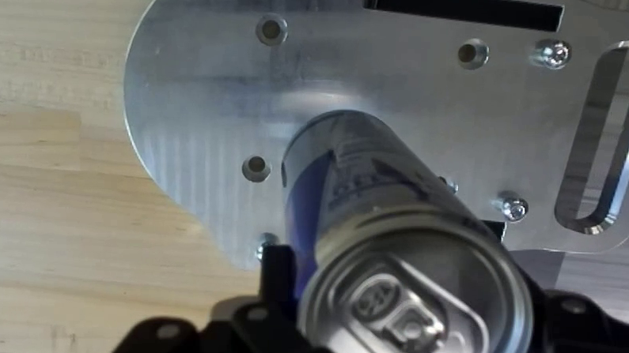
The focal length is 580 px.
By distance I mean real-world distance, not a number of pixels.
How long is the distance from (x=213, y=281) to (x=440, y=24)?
0.626 feet

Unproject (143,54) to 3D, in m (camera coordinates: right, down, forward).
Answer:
(-0.085, -0.061, 0.290)

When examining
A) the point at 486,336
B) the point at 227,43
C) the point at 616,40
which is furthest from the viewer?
the point at 616,40

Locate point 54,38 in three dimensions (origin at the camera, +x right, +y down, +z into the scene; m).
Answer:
(-0.135, -0.072, 0.300)

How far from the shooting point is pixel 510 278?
13.2 centimetres

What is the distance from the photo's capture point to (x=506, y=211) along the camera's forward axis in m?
0.33

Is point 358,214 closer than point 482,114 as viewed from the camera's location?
Yes

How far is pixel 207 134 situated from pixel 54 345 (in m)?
0.17

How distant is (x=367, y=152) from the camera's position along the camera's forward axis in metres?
0.18

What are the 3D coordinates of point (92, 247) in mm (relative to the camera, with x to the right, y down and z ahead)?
(-131, 42, 332)

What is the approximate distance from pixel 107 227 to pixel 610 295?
119.4cm

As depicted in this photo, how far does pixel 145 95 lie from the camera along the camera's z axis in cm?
29.4

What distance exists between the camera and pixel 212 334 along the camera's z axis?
0.404 ft

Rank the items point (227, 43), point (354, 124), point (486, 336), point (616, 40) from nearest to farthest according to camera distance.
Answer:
point (486, 336) < point (354, 124) < point (227, 43) < point (616, 40)

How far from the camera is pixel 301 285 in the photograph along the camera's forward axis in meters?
0.13

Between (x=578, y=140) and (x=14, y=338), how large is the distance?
351 millimetres

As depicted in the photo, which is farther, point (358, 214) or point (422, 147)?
point (422, 147)

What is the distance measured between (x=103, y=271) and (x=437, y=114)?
0.21 meters

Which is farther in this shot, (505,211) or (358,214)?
(505,211)

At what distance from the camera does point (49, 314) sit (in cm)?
34.2

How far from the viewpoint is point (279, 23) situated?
29.5 cm

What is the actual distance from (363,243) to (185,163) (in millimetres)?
196

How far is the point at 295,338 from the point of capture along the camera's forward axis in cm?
11.2
